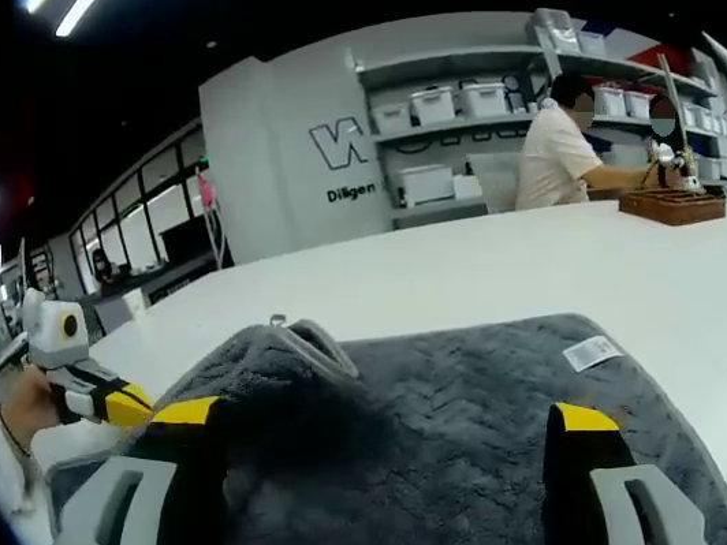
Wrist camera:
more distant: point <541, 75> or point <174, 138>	Point <174, 138>.
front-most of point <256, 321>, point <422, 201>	Point <256, 321>.
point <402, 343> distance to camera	0.29 m.
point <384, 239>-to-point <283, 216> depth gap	1.78 m.
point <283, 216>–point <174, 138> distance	2.38 m.
